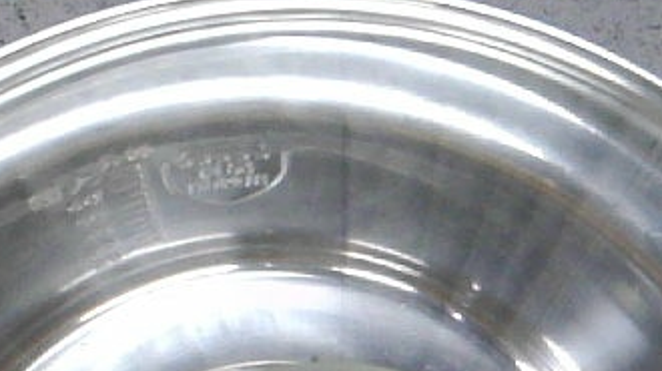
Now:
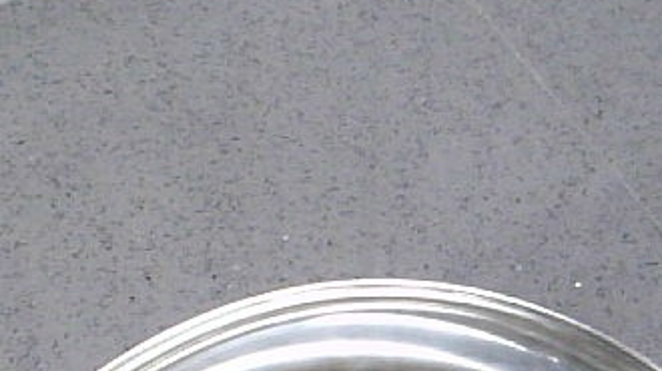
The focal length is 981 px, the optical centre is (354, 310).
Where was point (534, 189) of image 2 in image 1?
out of view
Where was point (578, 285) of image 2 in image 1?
hidden
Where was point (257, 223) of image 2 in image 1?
out of view
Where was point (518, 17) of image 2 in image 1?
out of view
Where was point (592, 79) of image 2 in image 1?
out of view
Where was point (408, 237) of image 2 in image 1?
out of view
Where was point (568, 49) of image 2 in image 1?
out of view
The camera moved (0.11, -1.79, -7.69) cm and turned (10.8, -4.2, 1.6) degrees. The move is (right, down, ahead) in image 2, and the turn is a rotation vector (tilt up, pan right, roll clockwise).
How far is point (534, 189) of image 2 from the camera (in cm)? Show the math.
Match in image 1: out of view, so can't triangulate
Depth: about 47.4 cm
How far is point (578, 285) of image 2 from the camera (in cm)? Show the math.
Match in image 1: hidden, so can't triangulate
Depth: about 44.8 cm
